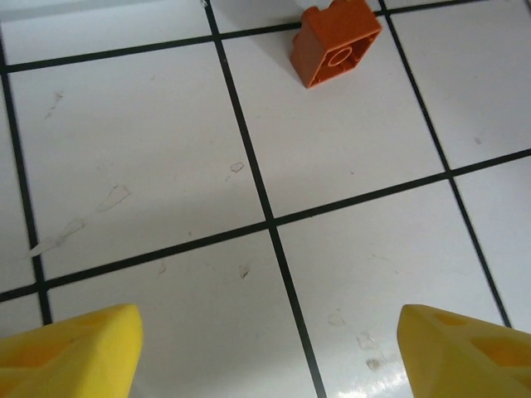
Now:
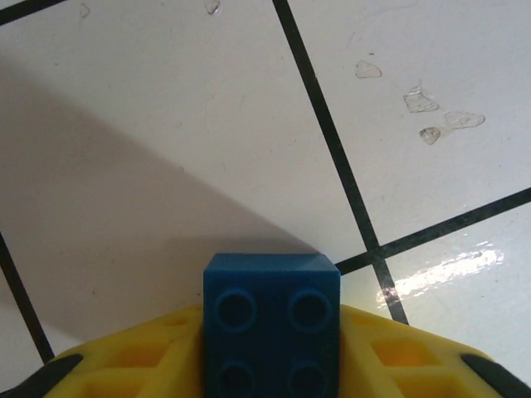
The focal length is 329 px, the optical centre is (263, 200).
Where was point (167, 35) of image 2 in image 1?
[216, 286]
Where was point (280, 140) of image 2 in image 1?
[280, 362]
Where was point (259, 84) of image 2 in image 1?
[270, 323]
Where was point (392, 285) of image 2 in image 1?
out of view
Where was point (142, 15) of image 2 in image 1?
[202, 272]
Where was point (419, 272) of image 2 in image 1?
out of view
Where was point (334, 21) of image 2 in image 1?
[319, 288]
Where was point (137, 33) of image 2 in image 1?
[197, 283]
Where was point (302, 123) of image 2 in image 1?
[295, 352]
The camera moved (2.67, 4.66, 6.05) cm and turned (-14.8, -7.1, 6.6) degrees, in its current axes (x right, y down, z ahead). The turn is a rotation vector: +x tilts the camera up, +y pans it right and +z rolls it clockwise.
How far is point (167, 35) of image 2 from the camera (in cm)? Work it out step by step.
In image 1: (216, 286)
Lens distortion: small
With the camera's turn undone = (216, 286) rotated by (14.8, 7.1, -6.6) degrees = (263, 201)
Disparity in y = 201 - 35 = 166 px
Pixels from centre = 201 - 200 = 1 px
Depth = (focal length * move down - pixels from centre * move ahead) / disparity = (329 * 4.66 - 1 * 6.05) / 166 = (1533.14 - 6.05) / 166 = 1527.09 / 166 = 9.2 cm
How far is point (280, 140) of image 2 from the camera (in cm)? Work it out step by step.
In image 1: (280, 362)
Lens distortion: small
With the camera's turn undone = (280, 362) rotated by (14.8, 7.1, -6.6) degrees = (331, 263)
Disparity in y = 263 - 140 = 123 px
Pixels from centre = 263 - 200 = 63 px
Depth = (focal length * move down - pixels from centre * move ahead) / disparity = (329 * 4.66 - 63 * 6.05) / 123 = (1533.14 - 381.15) / 123 = 1151.99 / 123 = 9.4 cm
